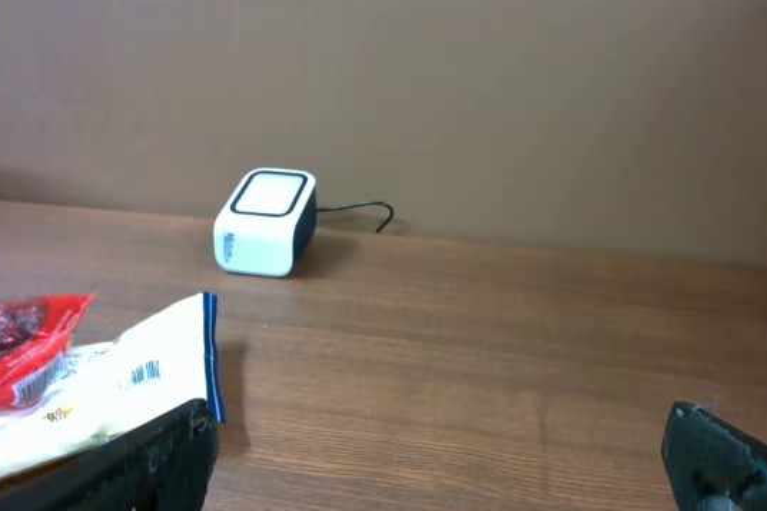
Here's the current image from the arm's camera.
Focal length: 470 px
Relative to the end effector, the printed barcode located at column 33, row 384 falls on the left.
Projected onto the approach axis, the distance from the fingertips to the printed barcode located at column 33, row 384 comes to 148 mm.
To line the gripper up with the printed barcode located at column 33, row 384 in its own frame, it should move 249 mm left and 118 mm down.
